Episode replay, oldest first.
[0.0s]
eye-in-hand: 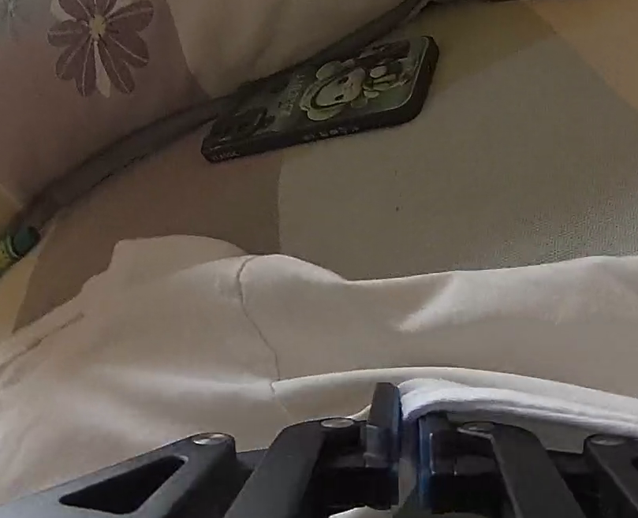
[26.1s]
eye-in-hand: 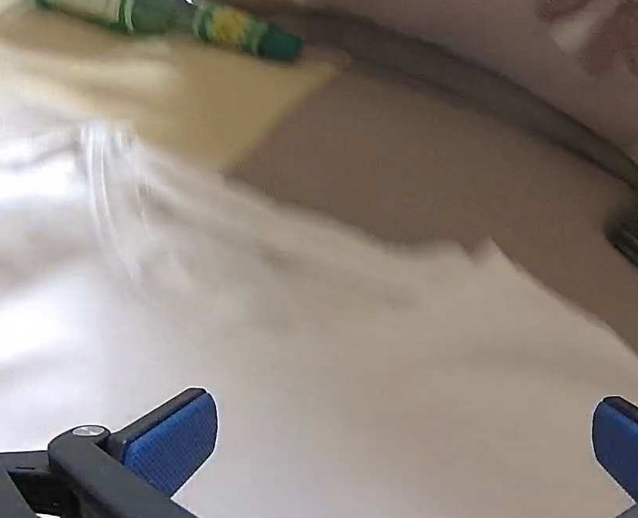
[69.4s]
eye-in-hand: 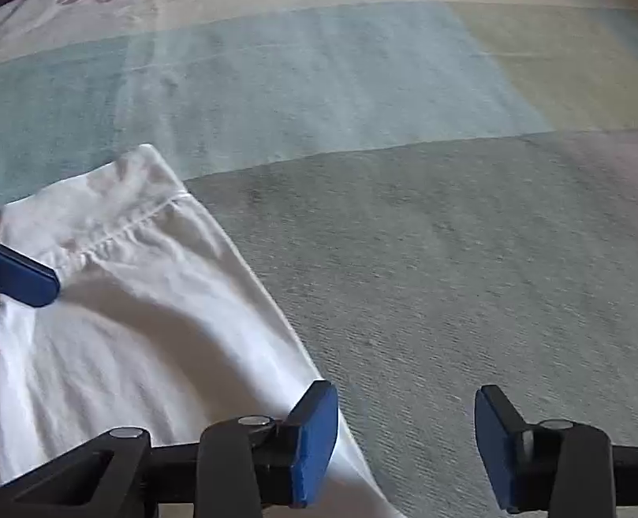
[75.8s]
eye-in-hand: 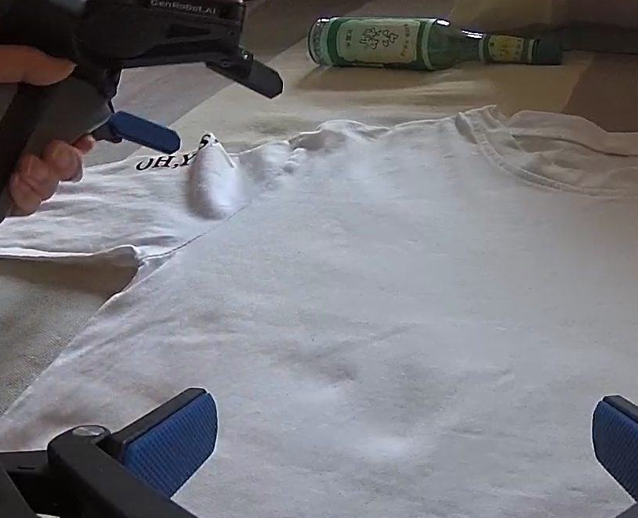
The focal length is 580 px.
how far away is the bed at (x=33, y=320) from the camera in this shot around 34.2 cm
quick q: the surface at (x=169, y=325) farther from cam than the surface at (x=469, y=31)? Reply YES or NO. NO
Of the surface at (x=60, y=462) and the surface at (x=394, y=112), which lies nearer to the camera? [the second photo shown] the surface at (x=60, y=462)
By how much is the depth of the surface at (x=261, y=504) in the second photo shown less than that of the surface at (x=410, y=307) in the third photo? 5.2 cm
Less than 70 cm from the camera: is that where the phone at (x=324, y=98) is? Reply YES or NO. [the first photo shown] YES
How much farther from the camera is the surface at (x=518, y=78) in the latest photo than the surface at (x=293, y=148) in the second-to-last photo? 15.8 cm
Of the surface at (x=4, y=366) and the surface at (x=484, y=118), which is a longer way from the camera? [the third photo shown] the surface at (x=484, y=118)
